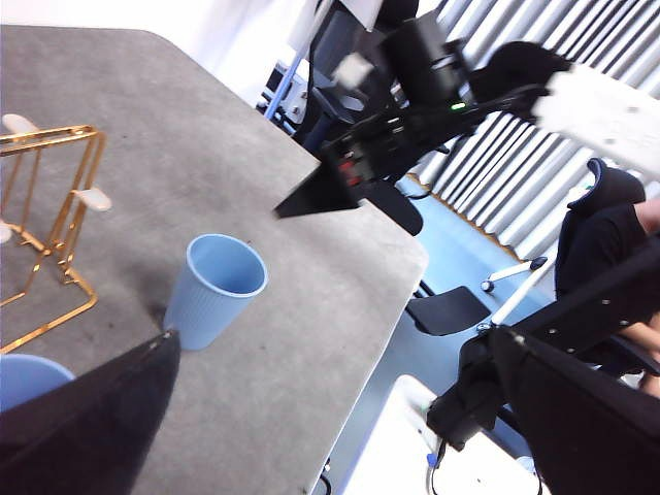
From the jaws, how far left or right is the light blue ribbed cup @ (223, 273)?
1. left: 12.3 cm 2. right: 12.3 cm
1.
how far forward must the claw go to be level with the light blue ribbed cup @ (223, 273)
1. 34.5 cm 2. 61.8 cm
1.
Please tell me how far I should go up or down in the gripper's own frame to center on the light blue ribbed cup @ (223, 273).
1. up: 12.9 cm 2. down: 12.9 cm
2.
